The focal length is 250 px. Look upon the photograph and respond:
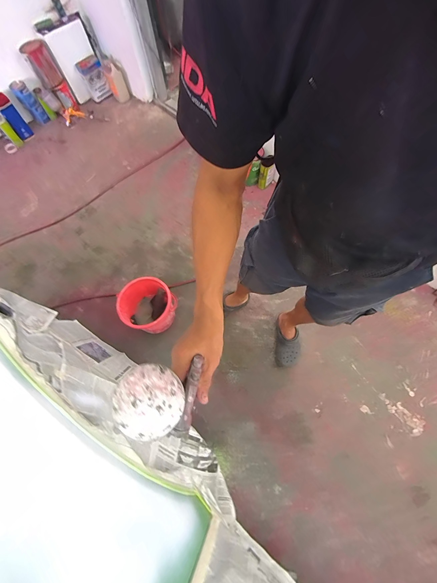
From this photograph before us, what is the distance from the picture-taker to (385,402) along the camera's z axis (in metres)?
1.085

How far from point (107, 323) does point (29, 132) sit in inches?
71.90

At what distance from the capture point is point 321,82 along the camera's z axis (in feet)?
0.623

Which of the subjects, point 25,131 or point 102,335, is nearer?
point 102,335

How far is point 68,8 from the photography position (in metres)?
1.797

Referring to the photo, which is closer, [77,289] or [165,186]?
[77,289]

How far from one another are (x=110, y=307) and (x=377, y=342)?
1394 mm

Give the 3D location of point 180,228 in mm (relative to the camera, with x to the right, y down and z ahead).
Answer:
(-238, -390, 1532)

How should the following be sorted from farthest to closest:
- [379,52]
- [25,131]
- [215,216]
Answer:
1. [25,131]
2. [215,216]
3. [379,52]

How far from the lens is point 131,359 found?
115.6 centimetres

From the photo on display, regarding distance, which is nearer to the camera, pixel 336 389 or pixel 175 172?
pixel 336 389

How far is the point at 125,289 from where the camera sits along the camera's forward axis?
1140mm

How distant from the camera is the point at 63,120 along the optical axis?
201.8 centimetres

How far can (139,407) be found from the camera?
0.268 m

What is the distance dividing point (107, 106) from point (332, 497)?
2981 millimetres

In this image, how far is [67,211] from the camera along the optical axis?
64.87 inches

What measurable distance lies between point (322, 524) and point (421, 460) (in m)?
0.467

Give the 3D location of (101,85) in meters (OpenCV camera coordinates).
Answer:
(-0.982, -1.732, 2.072)

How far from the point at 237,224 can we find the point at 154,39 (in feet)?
7.526

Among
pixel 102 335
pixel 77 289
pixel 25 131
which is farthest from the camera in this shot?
pixel 25 131

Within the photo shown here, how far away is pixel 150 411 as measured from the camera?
0.883ft

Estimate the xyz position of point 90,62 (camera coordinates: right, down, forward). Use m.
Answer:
(-1.030, -1.849, 1.986)

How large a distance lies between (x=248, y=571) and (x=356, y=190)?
742 millimetres
